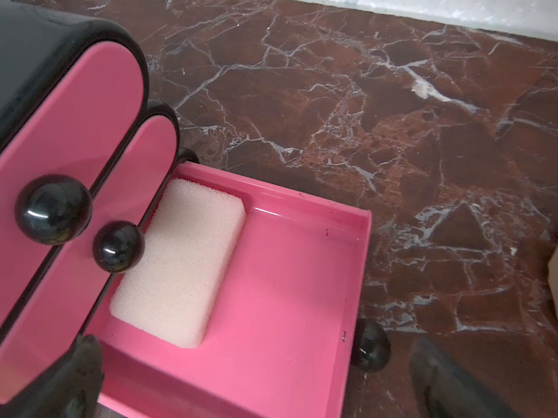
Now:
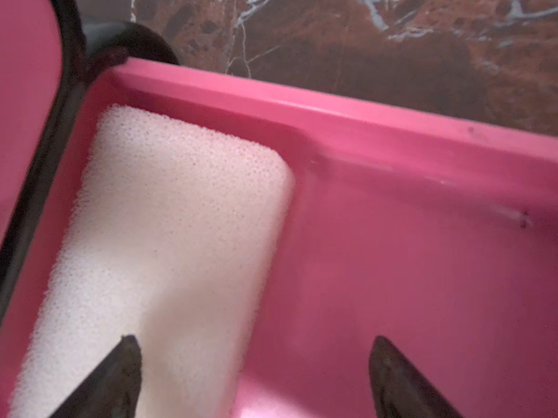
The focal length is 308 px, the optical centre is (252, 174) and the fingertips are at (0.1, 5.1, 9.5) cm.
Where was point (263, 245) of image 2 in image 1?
[230, 236]
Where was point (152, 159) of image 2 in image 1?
[191, 199]
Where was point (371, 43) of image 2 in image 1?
[279, 167]
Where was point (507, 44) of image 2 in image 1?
[326, 173]
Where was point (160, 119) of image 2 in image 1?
[195, 184]
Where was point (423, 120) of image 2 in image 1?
[287, 190]
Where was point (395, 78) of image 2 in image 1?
[288, 181]
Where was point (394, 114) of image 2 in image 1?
[279, 188]
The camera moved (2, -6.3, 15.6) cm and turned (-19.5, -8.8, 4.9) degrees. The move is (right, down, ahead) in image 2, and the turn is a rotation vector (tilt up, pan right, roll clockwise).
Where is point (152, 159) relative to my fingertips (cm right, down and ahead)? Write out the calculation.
In image 1: (191, 199)
Lens distortion: small
Without the rotation = (191, 199) rotated by (19.5, 8.8, -4.9) degrees = (236, 96)
Shift in x = 236 - 152 = 84 px
Pixels from centre = 236 - 252 = -16 px
Depth = (focal length * move right - pixels from centre * move ahead) / shift = (308 * 2 - (-16) * 15.6) / 84 = (616 - (-249.6)) / 84 = 865.6 / 84 = 10.3 cm
Right of the camera = (x - centre x) * depth / focal length = (152 - 252) * 10.3 / 308 = -3.3 cm
Down from the camera = (y - centre y) * depth / focal length = (159 - 174) * 10.3 / 308 = -0.5 cm
From the fingertips = (right, down, depth) - fingertips = (-3.3, -0.5, 10.3) - (0.1, 5.1, 9.5) = (-3.4, -5.6, 0.8) cm
Would closing now pinch that exact spot? no
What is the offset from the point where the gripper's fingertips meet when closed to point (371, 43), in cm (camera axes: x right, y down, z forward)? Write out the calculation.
In image 1: (279, 167)
Lens distortion: small
Without the rotation = (279, 167) rotated by (19.5, 8.8, -4.9) degrees = (326, 50)
Shift in x = 326 - 371 = -45 px
Pixels from centre = 326 - 252 = 74 px
Depth = (focal length * move right - pixels from centre * move ahead) / shift = (308 * 2 - 74 * 15.6) / (-45) = (616 - 1154.4) / (-45) = -538.4 / (-45) = 12.0 cm
Right of the camera ~ 4.6 cm
Down from the camera ~ -4.7 cm
From the fingertips = (right, down, depth) - fingertips = (4.6, -4.7, 12.0) - (0.1, 5.1, 9.5) = (4.5, -9.8, 2.5) cm
Would closing now pinch that exact spot? no
